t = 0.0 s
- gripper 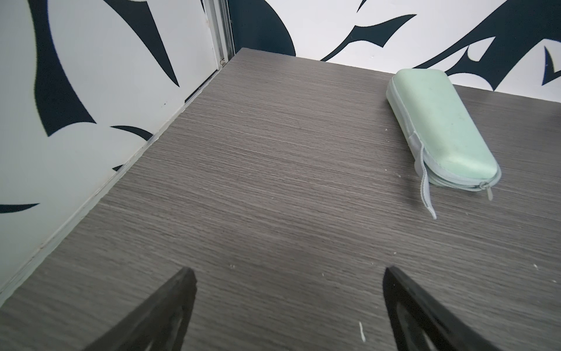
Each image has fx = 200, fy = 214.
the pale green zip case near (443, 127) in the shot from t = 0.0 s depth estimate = 8 inches
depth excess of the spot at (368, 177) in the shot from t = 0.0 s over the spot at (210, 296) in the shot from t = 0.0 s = 3 inches
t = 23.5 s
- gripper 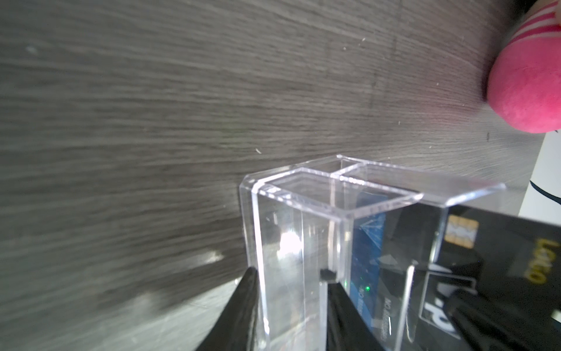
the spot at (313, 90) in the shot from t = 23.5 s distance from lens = 4 inches
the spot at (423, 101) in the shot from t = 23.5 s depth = 6 inches
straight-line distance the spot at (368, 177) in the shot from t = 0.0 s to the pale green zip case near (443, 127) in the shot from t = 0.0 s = 4 inches
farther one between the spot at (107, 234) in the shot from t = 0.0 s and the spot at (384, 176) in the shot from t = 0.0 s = the spot at (384, 176) in the shot from t = 0.0 s
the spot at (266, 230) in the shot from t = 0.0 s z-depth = 7 inches
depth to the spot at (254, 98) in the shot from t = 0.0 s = 12 inches
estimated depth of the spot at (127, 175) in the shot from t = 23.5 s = 3 inches
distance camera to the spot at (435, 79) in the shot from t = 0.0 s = 11 inches
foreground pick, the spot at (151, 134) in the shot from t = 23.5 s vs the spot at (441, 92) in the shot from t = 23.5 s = the spot at (151, 134) in the shot from t = 23.5 s
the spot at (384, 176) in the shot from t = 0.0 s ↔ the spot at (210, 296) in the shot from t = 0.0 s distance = 8 inches
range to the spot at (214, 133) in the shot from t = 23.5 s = 3 inches
